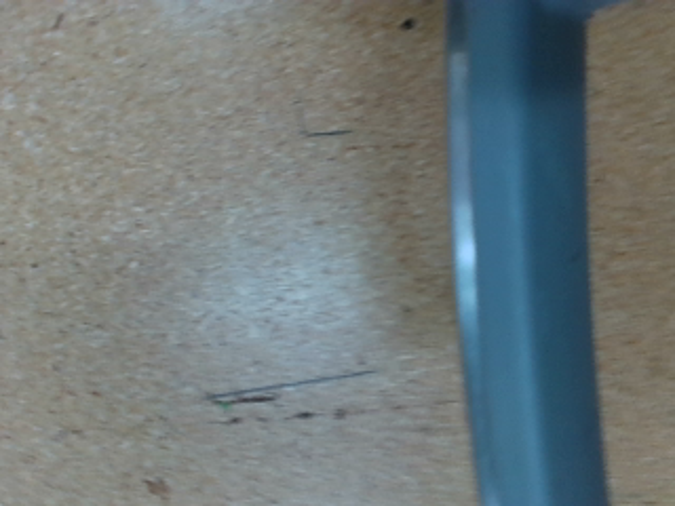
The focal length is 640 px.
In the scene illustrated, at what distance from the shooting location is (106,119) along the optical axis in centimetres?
21.4

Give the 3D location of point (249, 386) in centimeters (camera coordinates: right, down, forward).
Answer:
(-3.4, 4.8, 22.6)

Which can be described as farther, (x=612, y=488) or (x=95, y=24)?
(x=612, y=488)

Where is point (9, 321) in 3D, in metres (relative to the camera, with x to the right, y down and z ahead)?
(-0.114, 0.024, 0.219)

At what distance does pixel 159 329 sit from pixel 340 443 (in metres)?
0.075

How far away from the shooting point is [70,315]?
0.722 ft

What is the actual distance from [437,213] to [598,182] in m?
0.056

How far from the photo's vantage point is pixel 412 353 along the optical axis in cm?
22.8

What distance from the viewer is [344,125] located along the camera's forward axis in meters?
0.218

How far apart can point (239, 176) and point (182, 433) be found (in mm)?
92

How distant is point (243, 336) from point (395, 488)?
7.8 cm

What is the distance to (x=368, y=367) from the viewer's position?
22.8 centimetres

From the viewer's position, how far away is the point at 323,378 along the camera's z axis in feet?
0.746

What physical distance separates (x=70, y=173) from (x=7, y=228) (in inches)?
1.10

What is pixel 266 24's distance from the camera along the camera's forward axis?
0.213 metres

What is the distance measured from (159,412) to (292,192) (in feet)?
0.293

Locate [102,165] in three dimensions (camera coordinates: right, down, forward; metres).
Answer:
(-0.081, -0.028, 0.215)

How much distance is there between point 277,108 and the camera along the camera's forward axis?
0.711 feet

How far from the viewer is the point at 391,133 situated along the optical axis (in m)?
0.219
